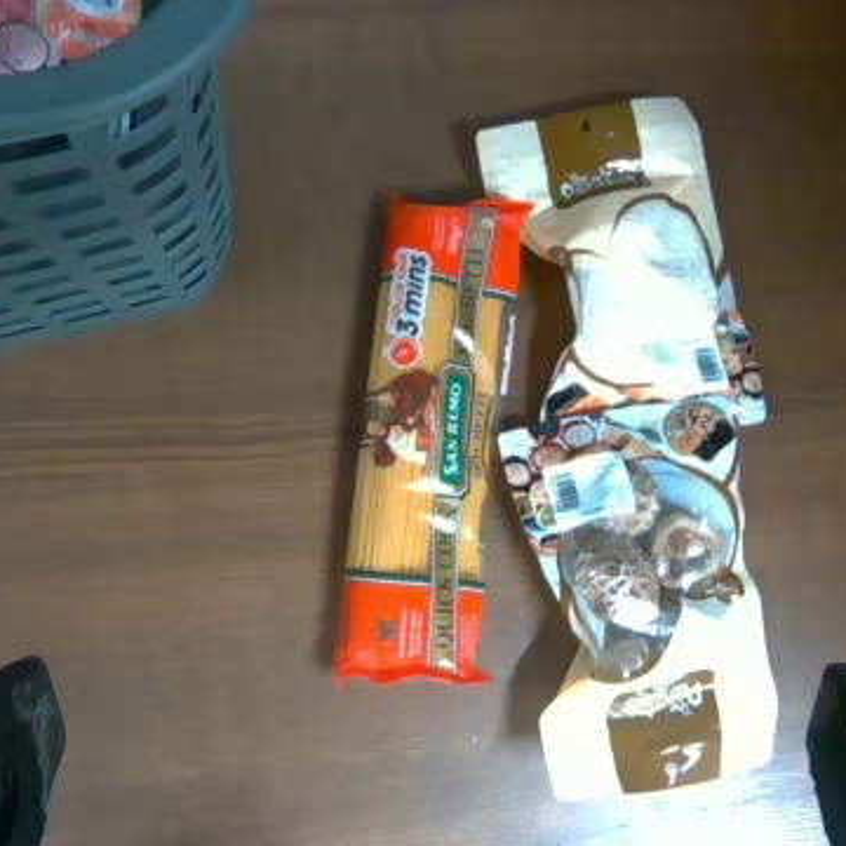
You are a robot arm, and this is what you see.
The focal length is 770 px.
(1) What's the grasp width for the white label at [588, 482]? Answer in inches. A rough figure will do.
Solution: ~2 inches.
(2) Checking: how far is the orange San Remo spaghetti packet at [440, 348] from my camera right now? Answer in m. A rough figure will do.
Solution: ~0.46 metres.
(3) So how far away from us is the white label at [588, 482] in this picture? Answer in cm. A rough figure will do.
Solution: ~47 centimetres.
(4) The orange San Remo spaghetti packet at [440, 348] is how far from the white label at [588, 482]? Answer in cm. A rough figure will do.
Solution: ~12 centimetres.
